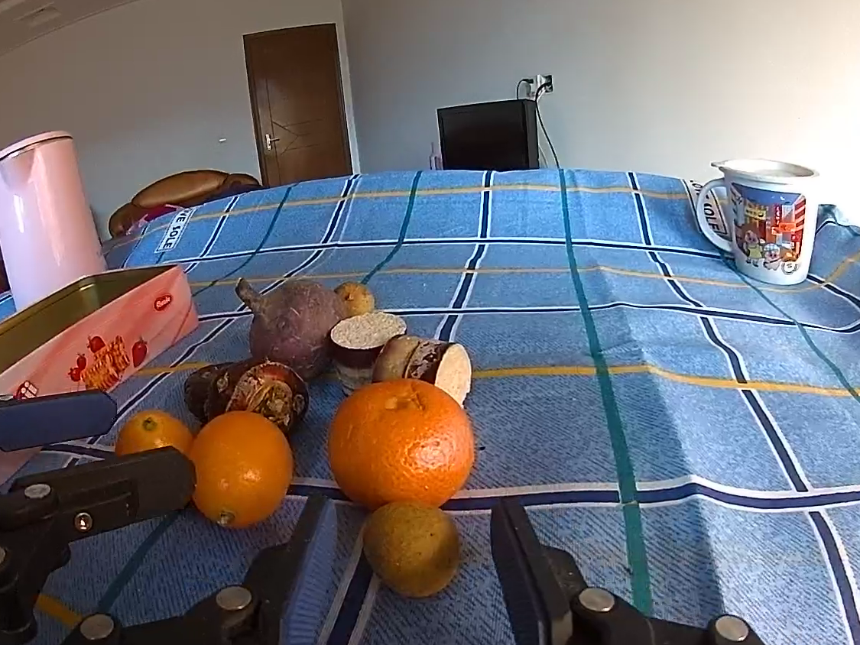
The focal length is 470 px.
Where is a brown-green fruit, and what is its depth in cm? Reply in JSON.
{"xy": [414, 547], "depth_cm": 11.1}
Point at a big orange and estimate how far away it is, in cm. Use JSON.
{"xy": [401, 442], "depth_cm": 13.2}
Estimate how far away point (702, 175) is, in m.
1.001
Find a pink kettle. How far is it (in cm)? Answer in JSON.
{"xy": [38, 213], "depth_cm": 37.8}
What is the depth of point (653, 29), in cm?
91.4
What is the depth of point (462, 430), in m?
0.139
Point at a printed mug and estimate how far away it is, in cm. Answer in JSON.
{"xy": [764, 221], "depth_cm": 27.9}
